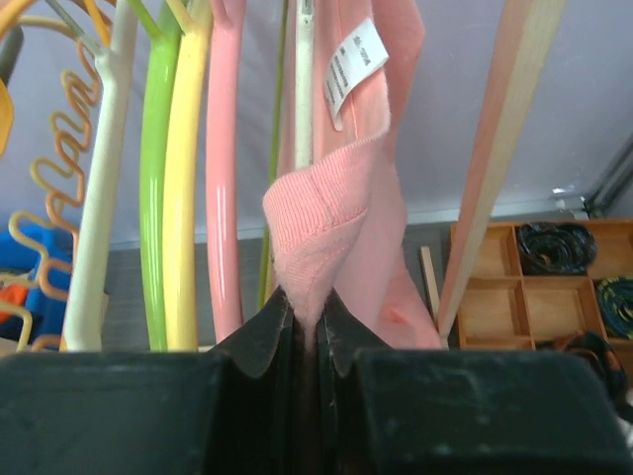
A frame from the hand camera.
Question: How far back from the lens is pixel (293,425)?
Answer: That's 88 mm.

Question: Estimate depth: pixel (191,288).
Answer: Pixel (191,288) sits about 130 mm away.

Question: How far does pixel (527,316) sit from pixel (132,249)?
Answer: approx 704 mm

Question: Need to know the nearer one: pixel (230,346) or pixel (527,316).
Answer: Pixel (230,346) is in front.

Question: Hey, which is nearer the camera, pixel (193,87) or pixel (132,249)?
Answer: Pixel (193,87) is nearer the lens.

